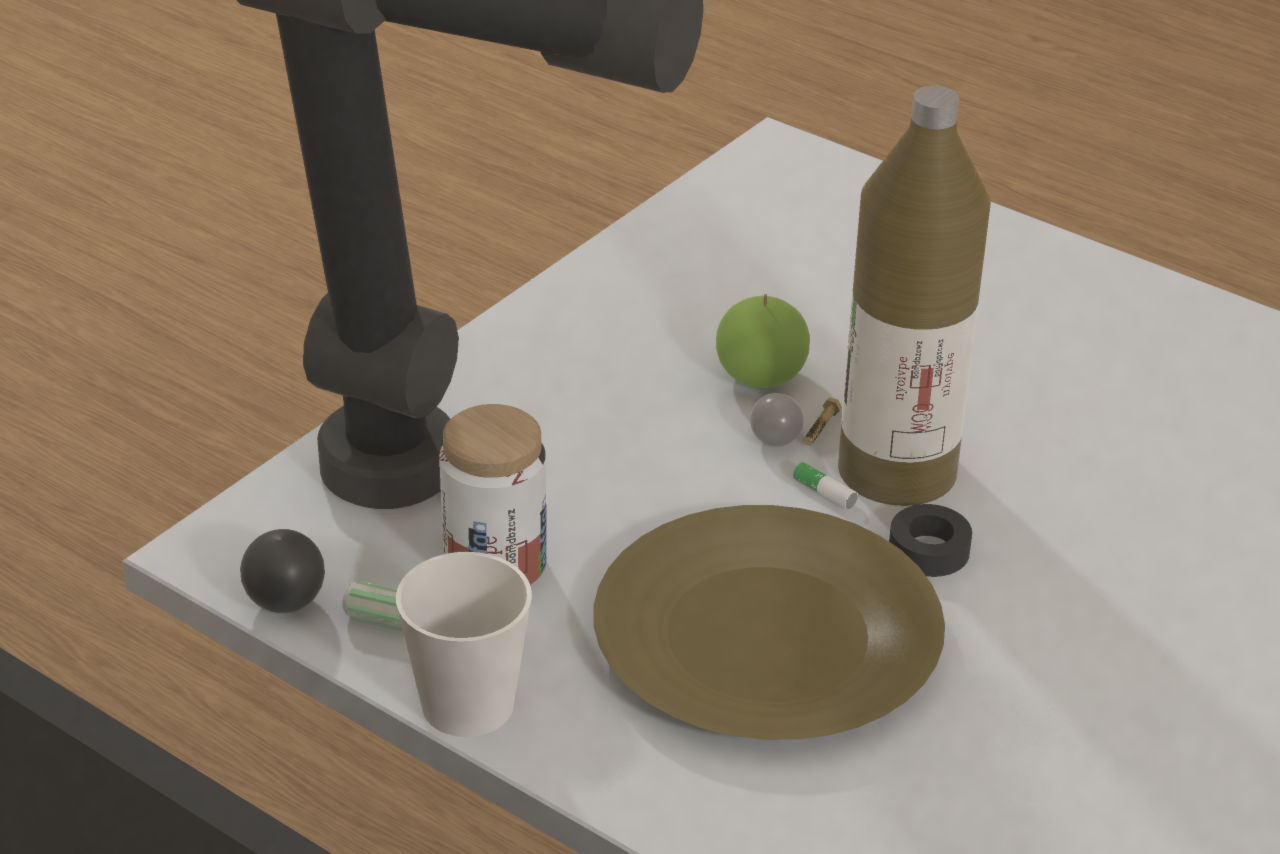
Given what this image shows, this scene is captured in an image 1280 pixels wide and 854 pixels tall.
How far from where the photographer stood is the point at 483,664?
1.47m

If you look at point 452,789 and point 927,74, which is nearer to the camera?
point 452,789

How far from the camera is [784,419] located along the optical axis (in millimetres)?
1741

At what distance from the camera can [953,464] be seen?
1715mm

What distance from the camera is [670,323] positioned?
189.3cm

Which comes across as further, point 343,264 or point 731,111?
point 731,111

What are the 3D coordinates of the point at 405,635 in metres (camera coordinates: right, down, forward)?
(-0.147, 0.130, 1.482)

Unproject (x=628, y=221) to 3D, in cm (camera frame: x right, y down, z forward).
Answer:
(-1.0, -17.5, 201.4)

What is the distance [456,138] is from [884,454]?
1.88 meters

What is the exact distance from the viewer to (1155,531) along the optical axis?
5.560ft

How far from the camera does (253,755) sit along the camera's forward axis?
2.46 m

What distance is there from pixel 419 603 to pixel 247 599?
0.543ft

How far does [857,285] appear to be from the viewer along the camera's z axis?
163.7 centimetres

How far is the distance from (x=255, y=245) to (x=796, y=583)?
1748 millimetres

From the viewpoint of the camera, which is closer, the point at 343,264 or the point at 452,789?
the point at 343,264

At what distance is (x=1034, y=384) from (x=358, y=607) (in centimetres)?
57.3

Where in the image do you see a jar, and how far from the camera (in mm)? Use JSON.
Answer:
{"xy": [495, 486], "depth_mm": 1564}

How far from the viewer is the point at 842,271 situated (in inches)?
77.07
